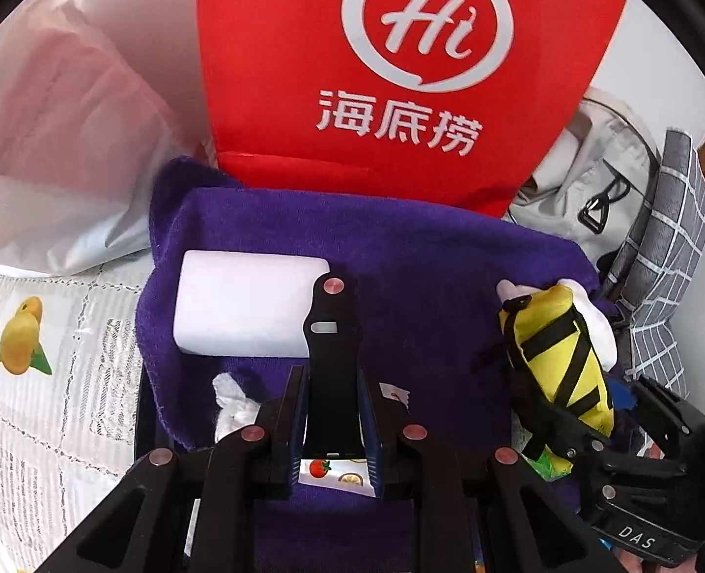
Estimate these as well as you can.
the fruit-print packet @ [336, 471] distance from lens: 0.136 meters
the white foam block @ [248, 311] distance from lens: 0.137 meters
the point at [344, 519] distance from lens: 0.124 meters
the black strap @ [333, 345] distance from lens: 0.125 meters
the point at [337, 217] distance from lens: 0.189 meters
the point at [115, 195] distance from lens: 0.130 meters
